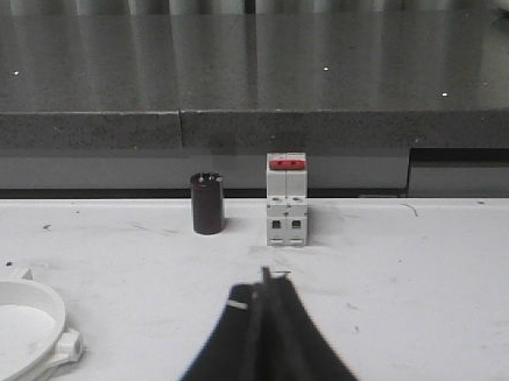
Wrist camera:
- grip width for the dark cylinder: 30 millimeters.
- the dark cylinder measured length: 57 millimeters.
